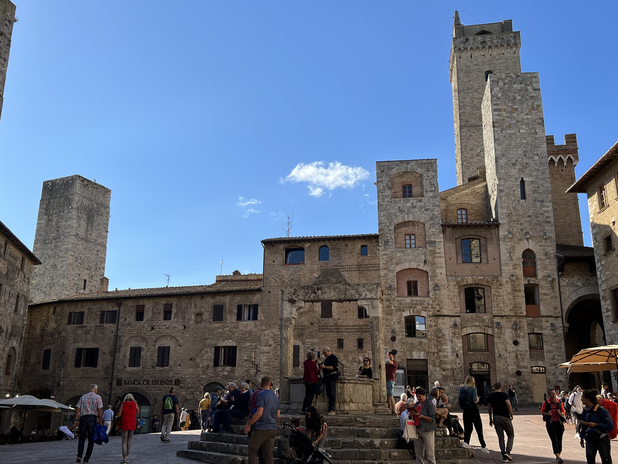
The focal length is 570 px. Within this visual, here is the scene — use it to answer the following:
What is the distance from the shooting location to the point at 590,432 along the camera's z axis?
316 inches

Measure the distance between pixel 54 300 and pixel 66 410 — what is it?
13.2m

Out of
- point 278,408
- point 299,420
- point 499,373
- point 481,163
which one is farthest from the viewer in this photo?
point 481,163

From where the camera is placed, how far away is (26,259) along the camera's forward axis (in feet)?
107

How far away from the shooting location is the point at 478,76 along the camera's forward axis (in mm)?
48831

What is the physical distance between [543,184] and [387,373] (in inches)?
969

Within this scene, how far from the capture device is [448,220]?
38.3 meters

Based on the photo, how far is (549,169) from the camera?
41971 millimetres

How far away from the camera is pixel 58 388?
117 feet

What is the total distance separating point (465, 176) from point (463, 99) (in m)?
6.56

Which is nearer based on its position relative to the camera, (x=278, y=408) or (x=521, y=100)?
(x=278, y=408)

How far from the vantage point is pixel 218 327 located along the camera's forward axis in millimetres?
34391

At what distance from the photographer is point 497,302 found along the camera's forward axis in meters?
33.0

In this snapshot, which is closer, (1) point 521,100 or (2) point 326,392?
(2) point 326,392

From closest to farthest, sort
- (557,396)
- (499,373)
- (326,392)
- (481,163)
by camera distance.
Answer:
(326,392) < (557,396) < (499,373) < (481,163)

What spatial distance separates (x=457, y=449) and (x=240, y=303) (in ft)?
78.6

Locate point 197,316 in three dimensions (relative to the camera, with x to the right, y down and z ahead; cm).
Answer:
(-685, 515, 3494)

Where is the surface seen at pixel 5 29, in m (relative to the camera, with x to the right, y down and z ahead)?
(-16.56, -11.02, 30.86)

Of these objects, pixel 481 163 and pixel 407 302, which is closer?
pixel 407 302

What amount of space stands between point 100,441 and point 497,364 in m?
25.4

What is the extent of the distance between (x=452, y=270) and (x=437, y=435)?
2241cm

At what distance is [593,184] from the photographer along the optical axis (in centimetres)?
2968

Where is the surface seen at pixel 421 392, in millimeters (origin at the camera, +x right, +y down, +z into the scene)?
(1791, 2565, 9253)
